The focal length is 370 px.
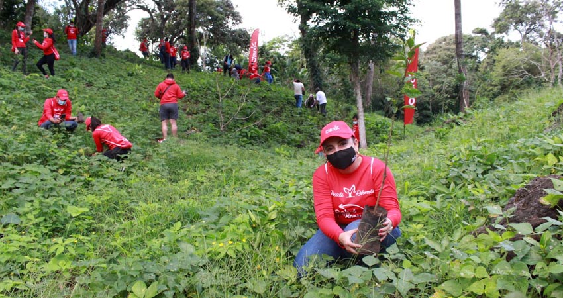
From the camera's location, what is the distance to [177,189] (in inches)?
201

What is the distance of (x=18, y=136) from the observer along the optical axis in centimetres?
627

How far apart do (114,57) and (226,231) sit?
15468 mm

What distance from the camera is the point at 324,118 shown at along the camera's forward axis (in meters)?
15.3

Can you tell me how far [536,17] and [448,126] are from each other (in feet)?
68.2

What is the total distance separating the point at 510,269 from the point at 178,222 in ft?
8.11

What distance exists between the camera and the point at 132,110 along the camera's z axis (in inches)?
395

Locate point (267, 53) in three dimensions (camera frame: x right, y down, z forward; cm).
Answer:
(-111, -778, 3011)

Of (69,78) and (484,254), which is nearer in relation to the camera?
(484,254)

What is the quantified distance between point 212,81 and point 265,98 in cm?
232

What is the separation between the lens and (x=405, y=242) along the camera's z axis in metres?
2.78

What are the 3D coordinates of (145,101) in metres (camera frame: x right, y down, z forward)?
(-4.15, -1.44, 11.20)

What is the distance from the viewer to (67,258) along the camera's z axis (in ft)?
9.74

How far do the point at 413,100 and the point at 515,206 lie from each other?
819cm

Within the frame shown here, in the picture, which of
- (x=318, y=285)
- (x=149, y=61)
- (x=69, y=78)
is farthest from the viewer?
(x=149, y=61)

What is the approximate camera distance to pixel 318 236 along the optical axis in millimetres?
2830

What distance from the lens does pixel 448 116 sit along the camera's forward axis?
36.1 ft

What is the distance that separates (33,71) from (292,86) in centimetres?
1376

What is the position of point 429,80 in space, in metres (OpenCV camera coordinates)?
(13.31, -6.16, 33.06)

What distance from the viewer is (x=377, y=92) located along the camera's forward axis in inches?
1407

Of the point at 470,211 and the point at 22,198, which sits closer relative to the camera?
the point at 470,211

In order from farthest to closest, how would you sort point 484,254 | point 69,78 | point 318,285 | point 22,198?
point 69,78, point 22,198, point 318,285, point 484,254

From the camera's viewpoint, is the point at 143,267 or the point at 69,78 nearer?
the point at 143,267
